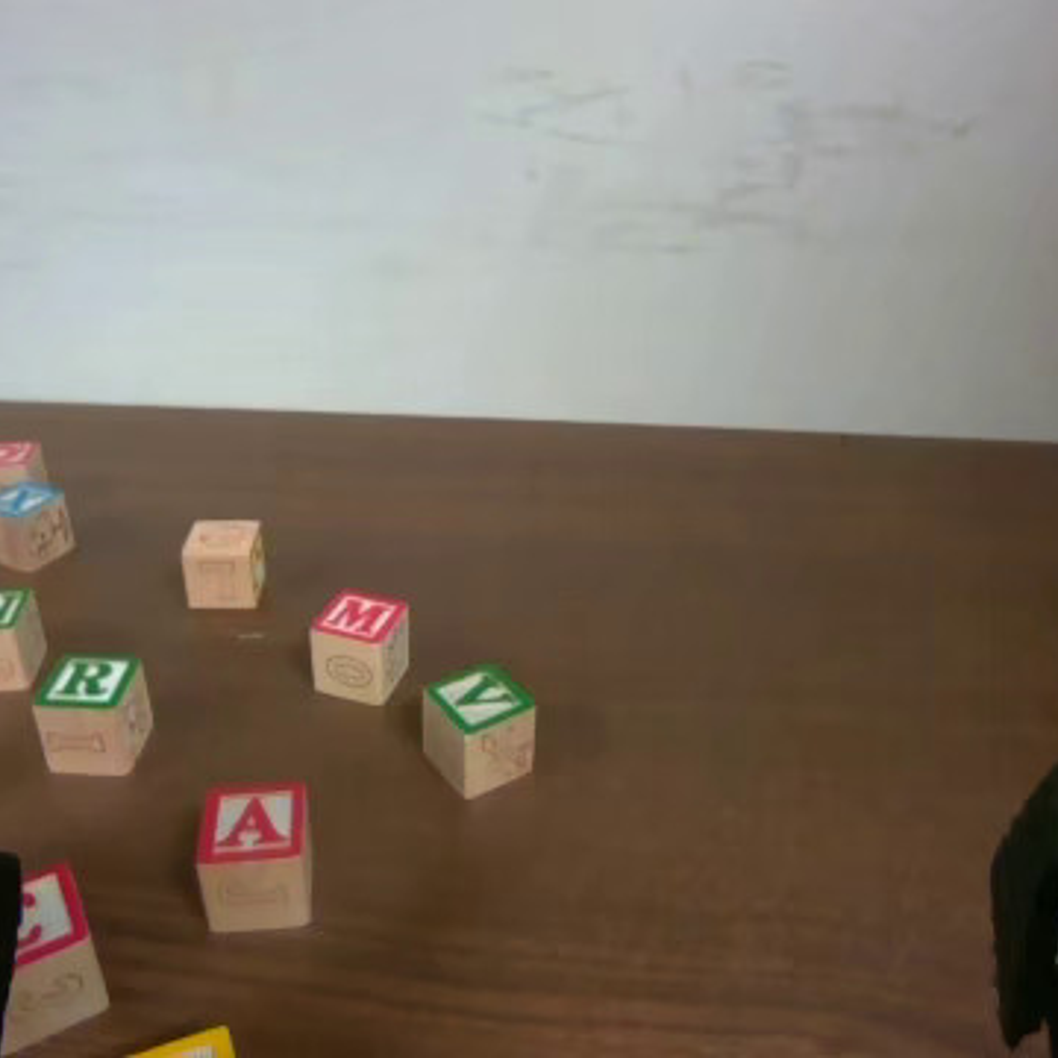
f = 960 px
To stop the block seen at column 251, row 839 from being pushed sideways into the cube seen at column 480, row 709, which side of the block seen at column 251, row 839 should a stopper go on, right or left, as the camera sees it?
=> Right
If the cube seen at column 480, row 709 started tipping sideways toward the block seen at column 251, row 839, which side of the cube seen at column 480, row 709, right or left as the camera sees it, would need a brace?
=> Left
